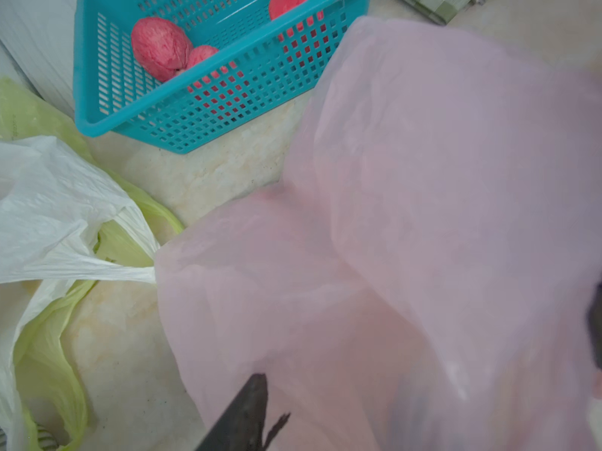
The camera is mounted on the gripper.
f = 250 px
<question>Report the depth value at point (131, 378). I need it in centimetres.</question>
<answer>Roughly 29.5 centimetres.</answer>
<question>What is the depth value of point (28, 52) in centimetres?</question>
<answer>Roughly 41.0 centimetres.</answer>
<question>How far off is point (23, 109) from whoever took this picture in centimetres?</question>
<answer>Roughly 37.8 centimetres.</answer>
